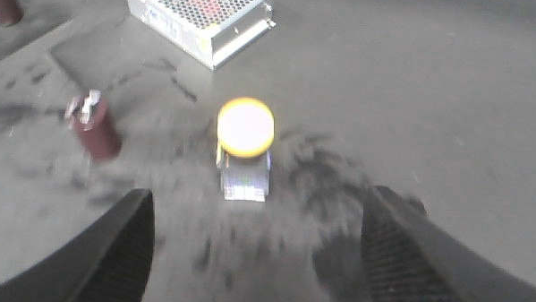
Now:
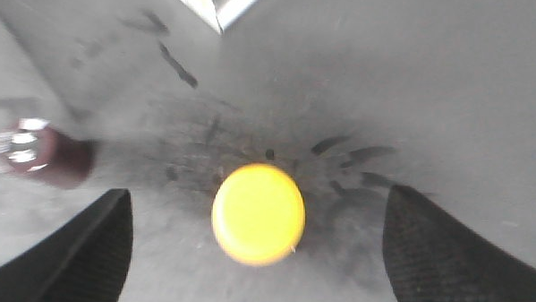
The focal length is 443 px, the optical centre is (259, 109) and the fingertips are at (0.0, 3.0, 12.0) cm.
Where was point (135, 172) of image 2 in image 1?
[152, 153]
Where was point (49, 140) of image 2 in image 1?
[102, 110]
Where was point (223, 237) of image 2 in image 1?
[223, 141]
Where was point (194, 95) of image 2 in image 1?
[195, 106]
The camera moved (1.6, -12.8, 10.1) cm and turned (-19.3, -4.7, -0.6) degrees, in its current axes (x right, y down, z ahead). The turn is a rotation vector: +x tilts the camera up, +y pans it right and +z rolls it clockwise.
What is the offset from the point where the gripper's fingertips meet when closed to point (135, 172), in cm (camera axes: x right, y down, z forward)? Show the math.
Same point in image 1: (152, 153)
Lens distortion: small
With the camera's turn undone = (152, 153) rotated by (19.3, 4.7, 0.6) degrees = (188, 1)
Shift in y = 1 - 172 = -171 px
Pixels from centre = 1 - 109 = -108 px
Depth = (focal length * move down - pixels from centre * move ahead) / shift = (443 * (-12.8) - (-108) * 10.1) / (-171) = (-5670.4 - (-1090.8)) / (-171) = -4579.6 / (-171) = 26.8 cm
Right of the camera = (x - centre x) * depth / focal length = (135 - 259) * 26.8 / 443 = -7.5 cm
Down from the camera = (y - centre y) * depth / focal length = (172 - 109) * 26.8 / 443 = 3.8 cm
Offset = (right, down, depth) - fingertips = (-7.5, 3.8, 26.8) - (0.0, 3.0, 12.0) = (-7.5, 0.8, 14.8) cm
Between the fingers? no
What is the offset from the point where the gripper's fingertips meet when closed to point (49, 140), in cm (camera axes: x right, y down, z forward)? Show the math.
Same point in image 1: (102, 110)
Lens distortion: small
With the camera's turn undone = (102, 110) rotated by (19.3, 4.7, 0.6) degrees = (135, -45)
Shift in y = -45 - 140 = -185 px
Pixels from centre = -45 - 109 = -154 px
Depth = (focal length * move down - pixels from centre * move ahead) / shift = (443 * (-12.8) - (-154) * 10.1) / (-185) = (-5670.4 - (-1555.4)) / (-185) = -4115 / (-185) = 22.2 cm
Right of the camera = (x - centre x) * depth / focal length = (49 - 259) * 22.2 / 443 = -10.5 cm
Down from the camera = (y - centre y) * depth / focal length = (140 - 109) * 22.2 / 443 = 1.6 cm
Offset = (right, down, depth) - fingertips = (-10.5, 1.6, 22.2) - (0.0, 3.0, 12.0) = (-10.5, -1.4, 10.2) cm
Between the fingers? no
